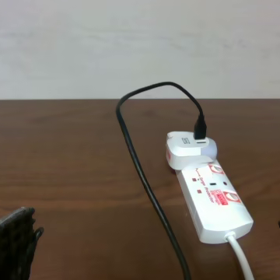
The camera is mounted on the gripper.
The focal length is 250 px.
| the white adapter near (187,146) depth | 34.4 centimeters. |
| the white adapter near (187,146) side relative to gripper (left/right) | Right. |
